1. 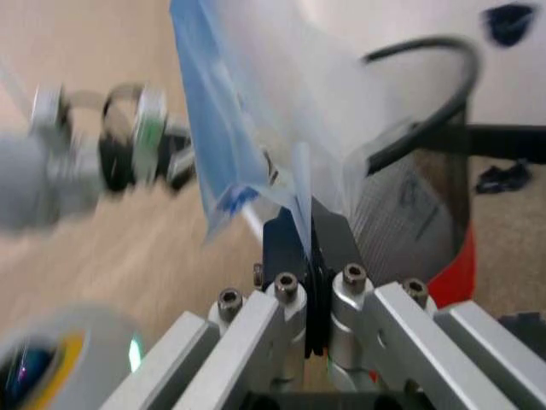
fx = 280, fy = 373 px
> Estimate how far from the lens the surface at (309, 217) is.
12 centimetres
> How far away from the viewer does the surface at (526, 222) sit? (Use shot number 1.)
41 centimetres
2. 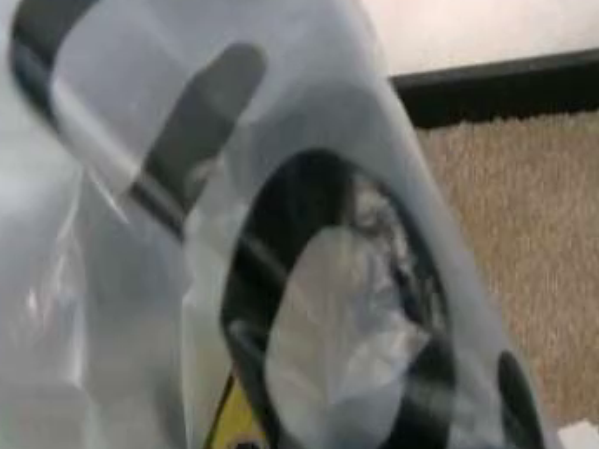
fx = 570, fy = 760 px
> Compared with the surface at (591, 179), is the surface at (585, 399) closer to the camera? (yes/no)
yes
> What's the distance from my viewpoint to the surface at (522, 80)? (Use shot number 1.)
44 centimetres
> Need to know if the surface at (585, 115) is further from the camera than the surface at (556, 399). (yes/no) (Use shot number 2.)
yes
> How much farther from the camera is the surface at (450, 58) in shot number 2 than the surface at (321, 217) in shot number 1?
37 centimetres
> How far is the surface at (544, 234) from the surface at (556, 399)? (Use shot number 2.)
11 centimetres
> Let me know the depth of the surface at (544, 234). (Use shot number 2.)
46 centimetres
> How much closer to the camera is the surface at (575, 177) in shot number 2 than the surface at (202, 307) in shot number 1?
10 centimetres
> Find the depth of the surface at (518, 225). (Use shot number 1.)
41 centimetres
